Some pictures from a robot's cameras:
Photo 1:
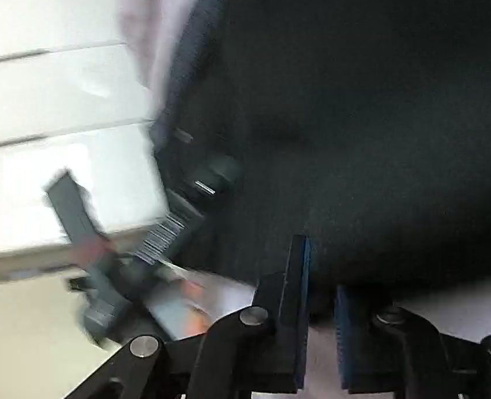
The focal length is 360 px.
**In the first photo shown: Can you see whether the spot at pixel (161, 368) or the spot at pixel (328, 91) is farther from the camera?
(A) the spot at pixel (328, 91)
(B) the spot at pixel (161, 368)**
A

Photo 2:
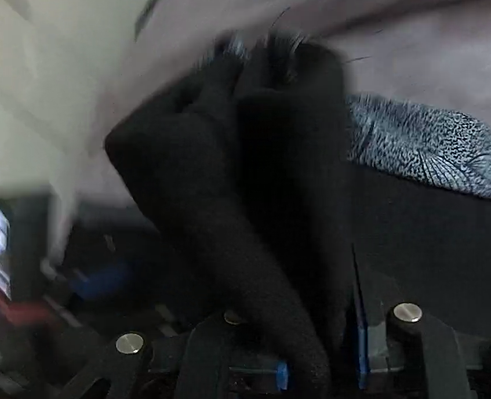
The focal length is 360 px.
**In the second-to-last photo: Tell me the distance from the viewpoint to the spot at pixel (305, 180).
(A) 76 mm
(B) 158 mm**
B

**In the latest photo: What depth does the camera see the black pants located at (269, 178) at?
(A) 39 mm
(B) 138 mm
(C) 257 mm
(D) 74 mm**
D

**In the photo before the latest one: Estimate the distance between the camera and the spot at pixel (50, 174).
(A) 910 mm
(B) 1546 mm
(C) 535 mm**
B

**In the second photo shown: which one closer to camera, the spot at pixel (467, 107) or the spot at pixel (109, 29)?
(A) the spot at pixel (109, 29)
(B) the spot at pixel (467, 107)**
B

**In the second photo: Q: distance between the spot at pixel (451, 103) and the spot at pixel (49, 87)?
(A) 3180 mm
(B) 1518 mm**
B

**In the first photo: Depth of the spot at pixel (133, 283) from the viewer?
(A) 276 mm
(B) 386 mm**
A

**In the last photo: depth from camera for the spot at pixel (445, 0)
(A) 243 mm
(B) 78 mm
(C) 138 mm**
A

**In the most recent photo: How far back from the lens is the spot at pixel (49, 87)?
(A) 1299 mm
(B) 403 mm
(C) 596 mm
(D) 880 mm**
A

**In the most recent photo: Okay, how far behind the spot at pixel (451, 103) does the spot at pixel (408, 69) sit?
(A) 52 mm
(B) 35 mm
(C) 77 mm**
B

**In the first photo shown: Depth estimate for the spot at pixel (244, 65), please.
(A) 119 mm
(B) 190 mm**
B

